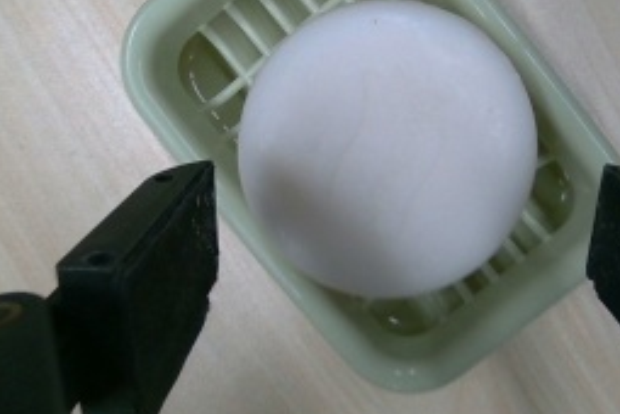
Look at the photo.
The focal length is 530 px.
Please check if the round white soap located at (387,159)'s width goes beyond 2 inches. yes
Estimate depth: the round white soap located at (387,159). about 10.8 centimetres
